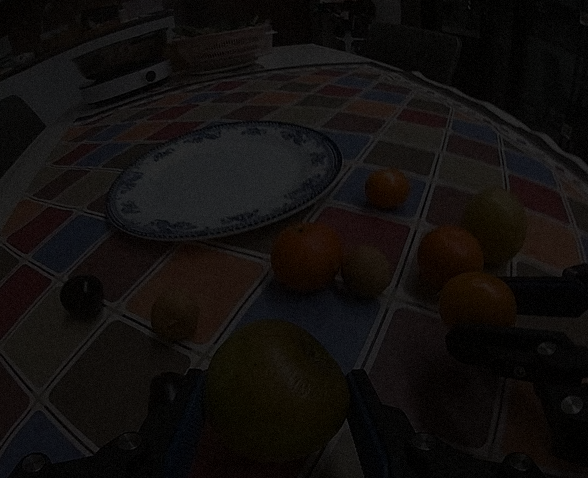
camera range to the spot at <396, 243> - 8.9 inches
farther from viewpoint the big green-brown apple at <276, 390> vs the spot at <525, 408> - the spot at <525, 408>
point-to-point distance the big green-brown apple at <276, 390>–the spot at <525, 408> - 5.3 inches
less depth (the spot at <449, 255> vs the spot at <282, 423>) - the spot at <282, 423>
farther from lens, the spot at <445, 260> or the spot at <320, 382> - the spot at <445, 260>
